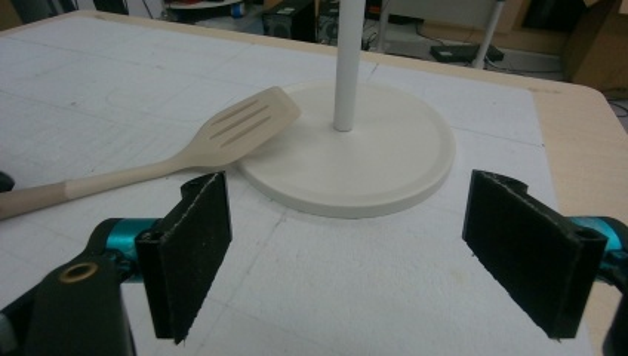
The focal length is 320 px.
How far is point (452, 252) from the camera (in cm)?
21.6
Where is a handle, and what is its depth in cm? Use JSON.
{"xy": [24, 200], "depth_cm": 23.3}
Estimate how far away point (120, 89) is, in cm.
39.0
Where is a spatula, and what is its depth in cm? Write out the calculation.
Pixel: (240, 128)
Edge pixels: (41, 208), (297, 107)
Apparent size = sqrt((297 - 41)^2 + (208 - 107)^2) = 275 px
Real size: about 21.2 cm
Distance = focal length * real size / apparent size = 320 * 21.2 / 275 = 24.7 cm
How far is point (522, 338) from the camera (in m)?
0.17
